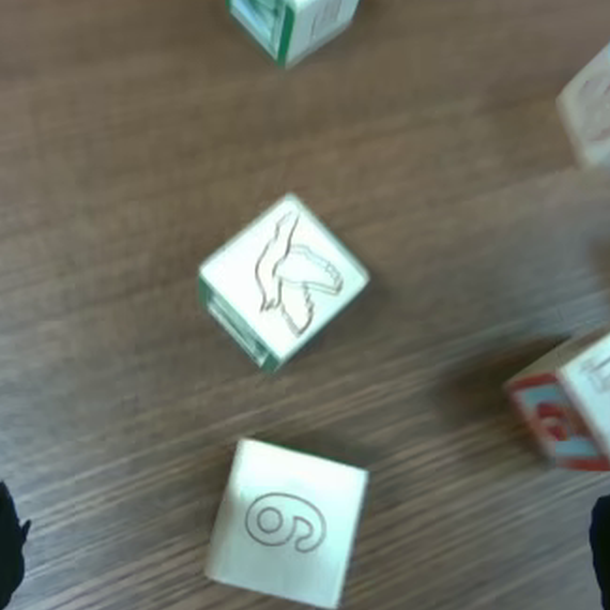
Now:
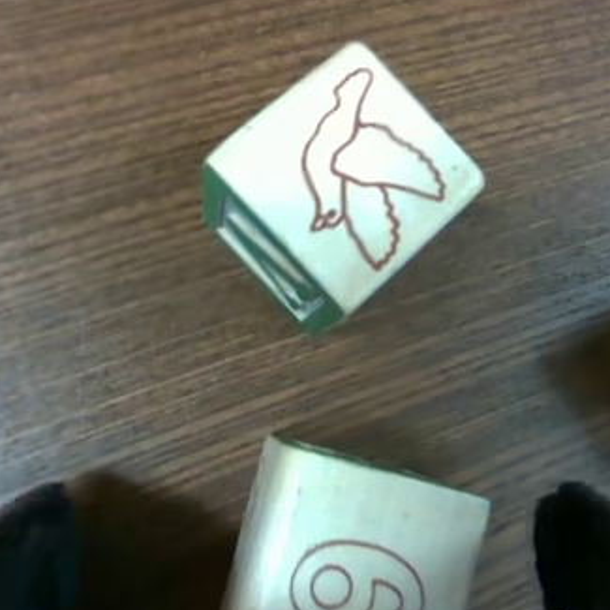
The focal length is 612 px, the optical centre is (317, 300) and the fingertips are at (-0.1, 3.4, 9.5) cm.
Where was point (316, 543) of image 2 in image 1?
[261, 495]
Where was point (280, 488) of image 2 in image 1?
[240, 465]
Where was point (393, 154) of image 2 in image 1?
[311, 264]
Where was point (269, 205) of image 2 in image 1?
[235, 296]
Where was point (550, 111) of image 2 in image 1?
[435, 221]
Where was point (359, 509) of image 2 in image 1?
[286, 476]
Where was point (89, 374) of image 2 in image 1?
[124, 401]
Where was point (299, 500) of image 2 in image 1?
[250, 470]
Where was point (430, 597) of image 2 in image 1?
[329, 527]
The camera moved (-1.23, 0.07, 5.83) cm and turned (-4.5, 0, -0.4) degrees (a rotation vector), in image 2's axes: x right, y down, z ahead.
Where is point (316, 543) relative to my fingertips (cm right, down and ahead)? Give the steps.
In image 1: (261, 495)
Lens distortion: small
Without the rotation = (261, 495) rotated by (4.5, 0, 0.4) degrees = (261, 443)
Shift in y = 443 - 543 = -100 px
Pixels from centre = 443 - 300 = 143 px
Depth = (focal length * move down - pixels from centre * move ahead) / shift = (612 * 0.07 - 143 * 5.83) / (-100) = (42.84 - 833.69) / (-100) = -790.85 / (-100) = 7.9 cm
Right of the camera = (x - centre x) * depth / focal length = (316 - 317) * 7.9 / 612 = 0.0 cm
Down from the camera = (y - centre y) * depth / focal length = (543 - 300) * 7.9 / 612 = 3.1 cm
Offset = (right, down, depth) - fingertips = (0.0, 3.1, 7.9) - (-0.1, 3.4, 9.5) = (0.1, -0.3, -1.6) cm
Between the fingers? yes
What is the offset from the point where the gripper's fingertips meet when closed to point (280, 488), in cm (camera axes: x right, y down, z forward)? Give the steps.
In image 1: (240, 465)
Lens distortion: small
Without the rotation = (240, 465) rotated by (4.5, 0, 0.4) degrees = (240, 414)
Shift in y = 414 - 488 = -74 px
Pixels from centre = 414 - 300 = 114 px
Depth = (focal length * move down - pixels from centre * move ahead) / shift = (612 * 0.07 - 114 * 5.83) / (-74) = (42.84 - 664.62) / (-74) = -621.78 / (-74) = 8.4 cm
Right of the camera = (x - centre x) * depth / focal length = (280 - 317) * 8.4 / 612 = -0.5 cm
Down from the camera = (y - centre y) * depth / focal length = (488 - 300) * 8.4 / 612 = 2.6 cm
Offset = (right, down, depth) - fingertips = (-0.5, 2.6, 8.4) - (-0.1, 3.4, 9.5) = (-0.4, -0.8, -1.1) cm
Between the fingers? maybe
